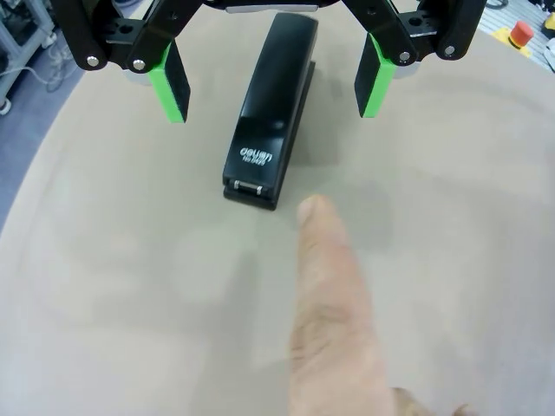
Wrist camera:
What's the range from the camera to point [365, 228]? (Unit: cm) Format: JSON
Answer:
{"result_cm": 18.7}
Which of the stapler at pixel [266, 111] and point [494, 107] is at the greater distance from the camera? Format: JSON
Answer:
{"result": "point [494, 107]"}
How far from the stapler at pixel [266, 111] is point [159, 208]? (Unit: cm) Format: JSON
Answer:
{"result_cm": 8.8}
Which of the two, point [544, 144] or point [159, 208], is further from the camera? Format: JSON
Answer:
{"result": "point [544, 144]"}
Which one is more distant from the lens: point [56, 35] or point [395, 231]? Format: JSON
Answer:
{"result": "point [56, 35]"}
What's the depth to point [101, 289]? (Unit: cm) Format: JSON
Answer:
{"result_cm": 16.8}
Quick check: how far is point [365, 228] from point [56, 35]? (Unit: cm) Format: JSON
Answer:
{"result_cm": 219.4}
